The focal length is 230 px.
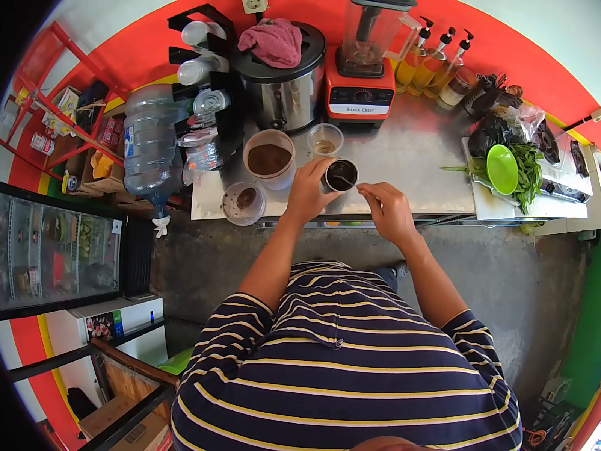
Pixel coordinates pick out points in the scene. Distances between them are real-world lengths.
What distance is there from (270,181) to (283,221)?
16.1cm

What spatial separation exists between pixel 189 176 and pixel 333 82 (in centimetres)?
42.1

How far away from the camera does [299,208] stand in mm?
477

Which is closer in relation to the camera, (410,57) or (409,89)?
(410,57)

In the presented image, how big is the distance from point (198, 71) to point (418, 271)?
59.7cm

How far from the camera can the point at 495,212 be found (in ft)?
1.879

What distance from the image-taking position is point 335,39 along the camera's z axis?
499 millimetres

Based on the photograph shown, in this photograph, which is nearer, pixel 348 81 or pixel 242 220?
pixel 348 81

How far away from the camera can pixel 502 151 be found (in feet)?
1.694

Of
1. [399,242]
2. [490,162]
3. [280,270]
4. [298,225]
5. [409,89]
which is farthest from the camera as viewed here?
[409,89]

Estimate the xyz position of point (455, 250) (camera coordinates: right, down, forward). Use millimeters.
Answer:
(1046, 173, 1307)

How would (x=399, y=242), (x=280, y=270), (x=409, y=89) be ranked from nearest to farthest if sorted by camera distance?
(x=399, y=242), (x=280, y=270), (x=409, y=89)

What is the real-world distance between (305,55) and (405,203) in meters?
0.370

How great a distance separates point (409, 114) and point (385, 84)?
359 millimetres

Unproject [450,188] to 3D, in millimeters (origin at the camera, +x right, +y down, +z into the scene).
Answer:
(469, -121, 611)

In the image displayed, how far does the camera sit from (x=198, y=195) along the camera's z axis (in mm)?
793

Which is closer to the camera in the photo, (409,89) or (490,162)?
(490,162)

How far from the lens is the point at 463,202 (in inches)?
23.68

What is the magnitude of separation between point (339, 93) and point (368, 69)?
101mm

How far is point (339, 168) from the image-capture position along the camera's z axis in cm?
54.2

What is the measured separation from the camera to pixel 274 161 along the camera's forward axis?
581 mm

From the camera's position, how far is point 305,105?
58.8cm

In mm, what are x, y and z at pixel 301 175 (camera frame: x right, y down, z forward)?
(1, -107, 490)
